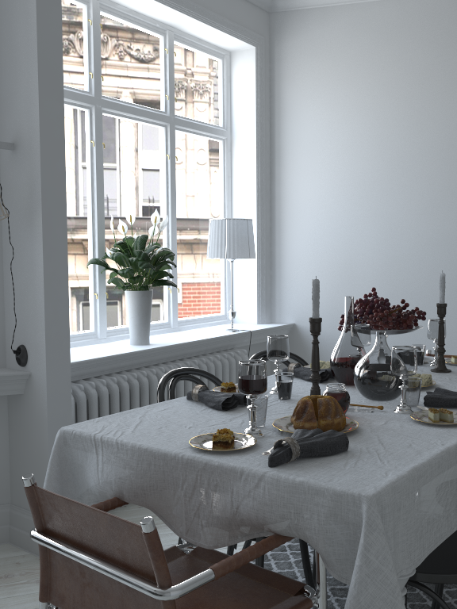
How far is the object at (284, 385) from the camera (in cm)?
250.6
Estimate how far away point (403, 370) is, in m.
2.253
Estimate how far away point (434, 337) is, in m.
3.200
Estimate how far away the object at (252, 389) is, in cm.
200.4
